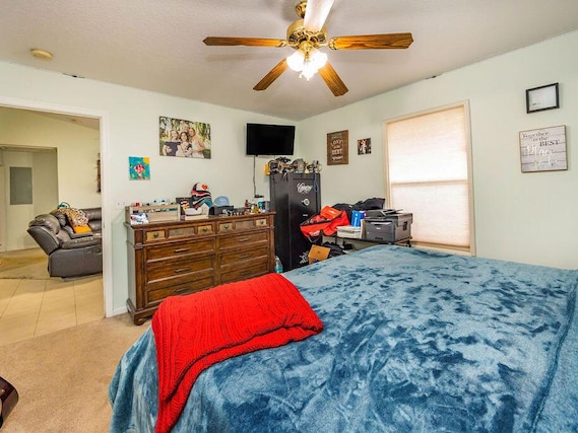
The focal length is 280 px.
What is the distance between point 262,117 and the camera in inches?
164

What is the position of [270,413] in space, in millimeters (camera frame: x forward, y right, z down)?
(639, -42, 456)

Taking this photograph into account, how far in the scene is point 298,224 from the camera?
4006mm

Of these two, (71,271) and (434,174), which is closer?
(434,174)

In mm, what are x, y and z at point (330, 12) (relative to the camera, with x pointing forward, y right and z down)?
(1834, 279, -1362)

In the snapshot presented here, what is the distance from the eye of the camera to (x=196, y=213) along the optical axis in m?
3.14

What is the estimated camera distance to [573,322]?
3.15 ft

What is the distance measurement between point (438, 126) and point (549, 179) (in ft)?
3.66

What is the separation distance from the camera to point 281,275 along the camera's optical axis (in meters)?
1.45

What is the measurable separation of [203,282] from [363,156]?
2.53m

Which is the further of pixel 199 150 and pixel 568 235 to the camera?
pixel 199 150

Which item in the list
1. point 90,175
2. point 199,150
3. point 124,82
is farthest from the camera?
point 90,175

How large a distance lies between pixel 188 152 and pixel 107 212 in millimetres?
1135

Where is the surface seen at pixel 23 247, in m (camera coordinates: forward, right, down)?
(6.46, -6.10, 0.72)

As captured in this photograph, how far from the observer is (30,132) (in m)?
5.88

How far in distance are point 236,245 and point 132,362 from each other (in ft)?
7.07

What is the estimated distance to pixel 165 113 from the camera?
10.7ft

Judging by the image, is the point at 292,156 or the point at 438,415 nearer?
the point at 438,415

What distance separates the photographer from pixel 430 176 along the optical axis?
308 cm

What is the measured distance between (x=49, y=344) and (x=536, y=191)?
4.42 meters

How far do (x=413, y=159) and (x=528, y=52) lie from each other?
129 cm

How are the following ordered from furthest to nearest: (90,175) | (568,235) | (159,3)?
(90,175) → (568,235) → (159,3)

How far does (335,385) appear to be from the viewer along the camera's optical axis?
711mm
